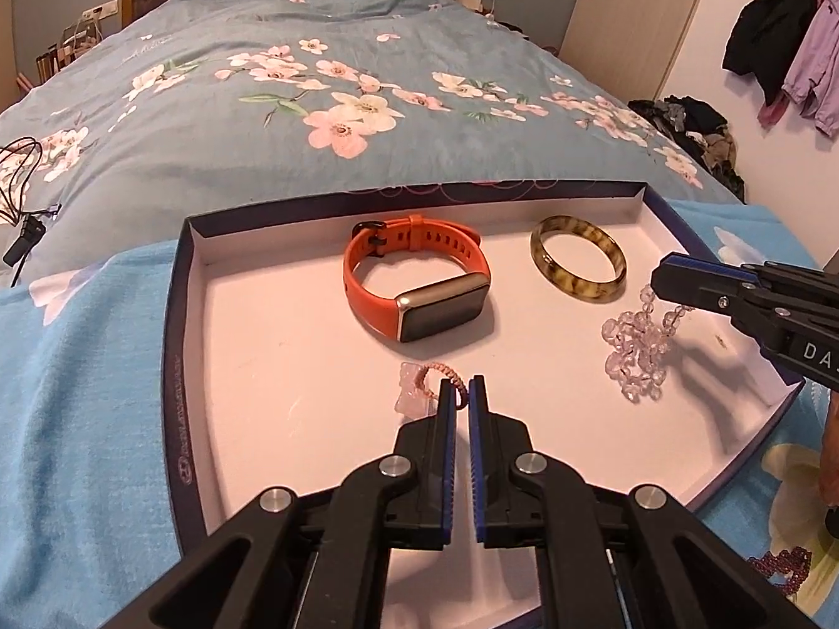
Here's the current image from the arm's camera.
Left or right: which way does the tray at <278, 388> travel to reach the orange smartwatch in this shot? Right.
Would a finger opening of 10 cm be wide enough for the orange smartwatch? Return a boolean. True
